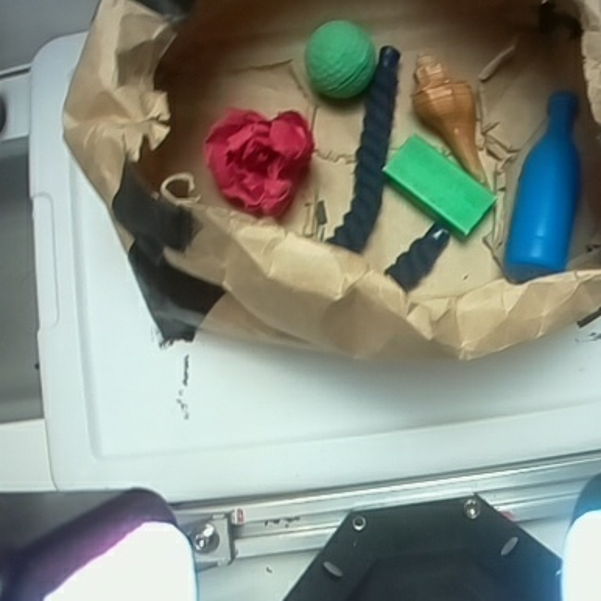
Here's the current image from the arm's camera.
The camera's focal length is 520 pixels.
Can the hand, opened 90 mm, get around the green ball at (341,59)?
yes
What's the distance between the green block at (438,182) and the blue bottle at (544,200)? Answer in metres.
roughly 0.059 m
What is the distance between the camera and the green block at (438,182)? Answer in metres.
roughly 0.289 m
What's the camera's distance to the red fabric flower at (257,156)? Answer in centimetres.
roughly 27.0 cm
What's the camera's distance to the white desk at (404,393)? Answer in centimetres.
roughly 29.7 cm
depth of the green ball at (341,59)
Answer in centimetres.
roughly 27.7 cm
